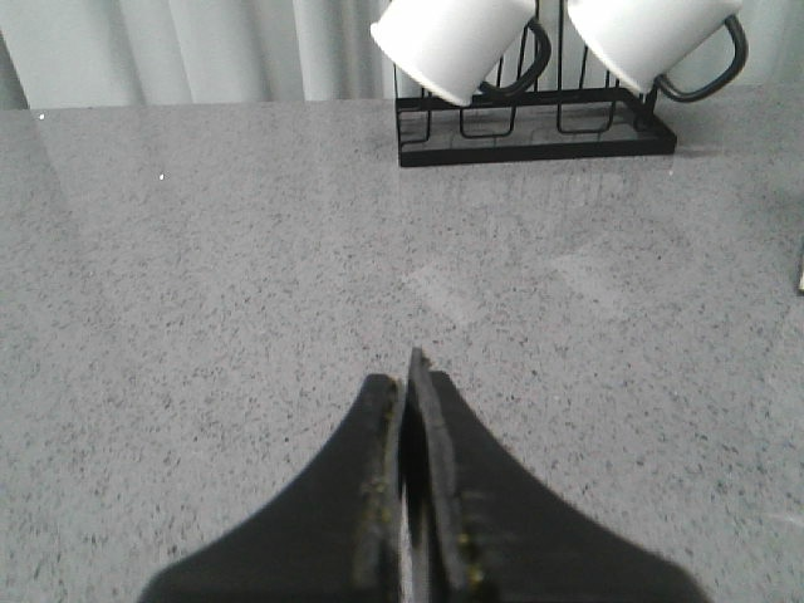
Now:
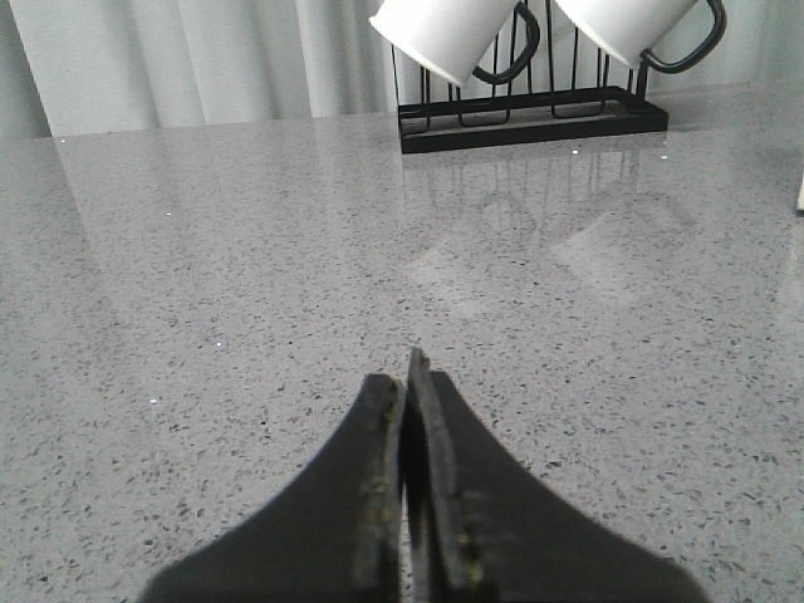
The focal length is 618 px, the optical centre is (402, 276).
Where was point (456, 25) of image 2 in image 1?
[463, 46]
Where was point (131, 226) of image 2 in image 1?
[115, 253]
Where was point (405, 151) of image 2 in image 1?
[403, 162]
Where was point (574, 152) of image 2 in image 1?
[576, 175]
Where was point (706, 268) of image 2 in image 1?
[701, 364]
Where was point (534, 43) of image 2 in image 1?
[543, 61]
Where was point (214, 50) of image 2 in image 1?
[201, 25]
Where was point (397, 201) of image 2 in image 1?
[392, 238]
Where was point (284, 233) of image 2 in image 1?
[275, 275]
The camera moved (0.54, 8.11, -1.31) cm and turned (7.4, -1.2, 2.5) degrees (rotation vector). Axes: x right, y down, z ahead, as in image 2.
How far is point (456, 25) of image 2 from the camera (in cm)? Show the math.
In image 1: (463, 46)
Lens distortion: small
With the camera's turn undone = (463, 46) rotated by (-7.4, 1.2, -2.5) degrees = (465, 130)
Shift in y = 130 - 25 = 105 px
Pixels from centre = 130 - 276 = -146 px
Depth = (focal length * move down - pixels from centre * move ahead) / shift = (618 * 8.11 - (-146) * (-1.31)) / 105 = (5011.98 - 191.26) / 105 = 4820.72 / 105 = 45.9 cm
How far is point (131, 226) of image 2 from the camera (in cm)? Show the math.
In image 1: (115, 253)
Lens distortion: small
With the camera's turn undone = (115, 253) rotated by (-7.4, 1.2, -2.5) degrees = (130, 345)
Shift in y = 345 - 226 = 119 px
Pixels from centre = 345 - 276 = 69 px
Depth = (focal length * move down - pixels from centre * move ahead) / shift = (618 * 8.11 - 69 * (-1.31)) / 119 = (5011.98 - (-90.39)) / 119 = 5102.37 / 119 = 42.9 cm
